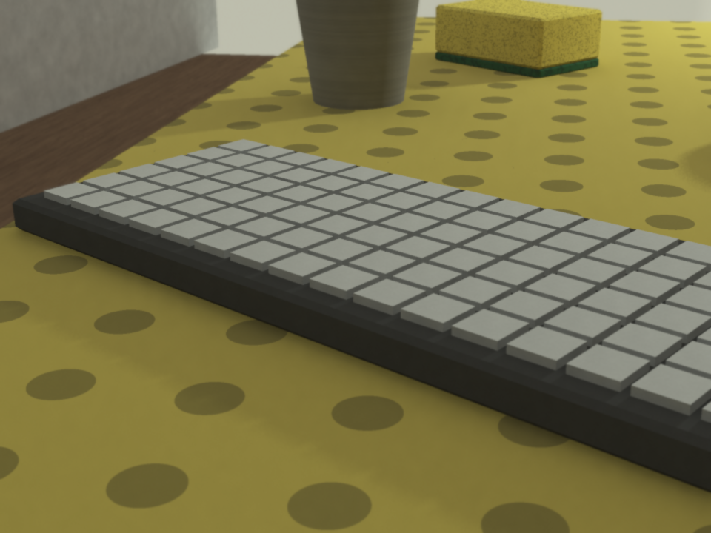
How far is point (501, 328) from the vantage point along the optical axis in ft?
0.99

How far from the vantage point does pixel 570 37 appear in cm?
74.1

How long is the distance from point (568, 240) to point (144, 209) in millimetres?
162

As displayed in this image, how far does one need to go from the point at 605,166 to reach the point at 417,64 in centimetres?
29.6

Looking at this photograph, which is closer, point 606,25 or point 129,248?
point 129,248

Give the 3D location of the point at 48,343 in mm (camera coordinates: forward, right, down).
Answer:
(337, -98, 25)

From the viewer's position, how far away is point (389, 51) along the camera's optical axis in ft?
2.08

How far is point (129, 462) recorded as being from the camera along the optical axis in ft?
0.89

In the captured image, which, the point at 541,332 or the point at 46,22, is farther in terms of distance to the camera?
the point at 46,22

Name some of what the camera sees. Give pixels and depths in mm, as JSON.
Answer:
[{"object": "keyboard", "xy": [426, 286], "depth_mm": 334}]

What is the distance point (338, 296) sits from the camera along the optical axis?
33.4cm

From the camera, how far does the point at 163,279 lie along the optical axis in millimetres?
379

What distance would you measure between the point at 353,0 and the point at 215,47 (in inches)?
203.06

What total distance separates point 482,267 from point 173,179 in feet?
0.52

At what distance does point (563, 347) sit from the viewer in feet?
0.95

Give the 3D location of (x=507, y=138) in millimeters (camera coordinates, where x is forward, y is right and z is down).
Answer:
(578, 83, -70)

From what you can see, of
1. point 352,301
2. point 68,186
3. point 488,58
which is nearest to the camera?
point 352,301

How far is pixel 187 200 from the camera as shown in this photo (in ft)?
1.39
